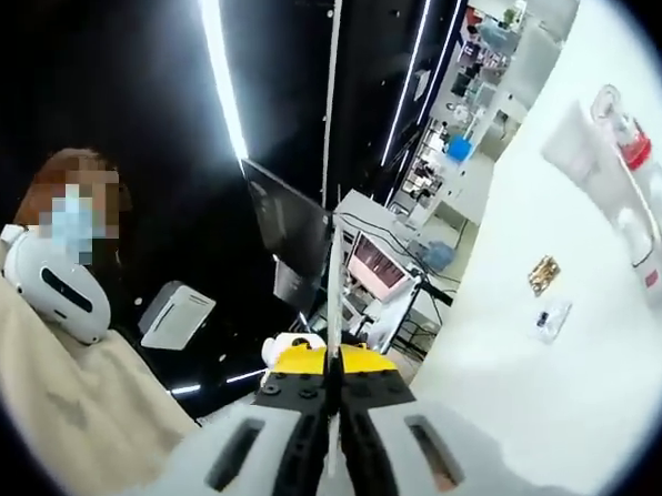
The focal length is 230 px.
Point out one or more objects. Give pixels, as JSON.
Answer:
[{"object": "red-capped bottle", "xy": [637, 155]}, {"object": "tube", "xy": [568, 153]}, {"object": "gold sachet", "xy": [543, 274]}, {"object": "thin sheet", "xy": [337, 295]}]

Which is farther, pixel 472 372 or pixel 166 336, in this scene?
pixel 166 336

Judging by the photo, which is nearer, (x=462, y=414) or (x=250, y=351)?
(x=462, y=414)

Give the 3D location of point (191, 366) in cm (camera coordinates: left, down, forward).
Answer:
(267.1, 228.1, 346.7)

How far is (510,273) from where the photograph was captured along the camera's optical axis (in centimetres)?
38.5

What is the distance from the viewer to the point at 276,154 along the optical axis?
8.715 feet

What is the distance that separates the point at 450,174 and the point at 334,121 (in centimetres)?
185.1

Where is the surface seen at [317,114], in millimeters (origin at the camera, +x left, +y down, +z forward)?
(188, -1745, 2707)

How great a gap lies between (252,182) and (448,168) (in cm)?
269.9

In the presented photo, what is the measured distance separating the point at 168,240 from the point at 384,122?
4.426m

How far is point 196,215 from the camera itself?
215.2 cm

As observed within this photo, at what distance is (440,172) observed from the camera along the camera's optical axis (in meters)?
2.761

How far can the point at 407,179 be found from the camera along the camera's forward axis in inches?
211.01

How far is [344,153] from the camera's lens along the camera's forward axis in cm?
403.1

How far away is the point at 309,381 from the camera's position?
81 mm

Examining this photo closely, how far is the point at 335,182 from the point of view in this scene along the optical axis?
4497 millimetres

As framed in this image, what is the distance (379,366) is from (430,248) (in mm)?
3690

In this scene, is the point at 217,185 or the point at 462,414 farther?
the point at 217,185
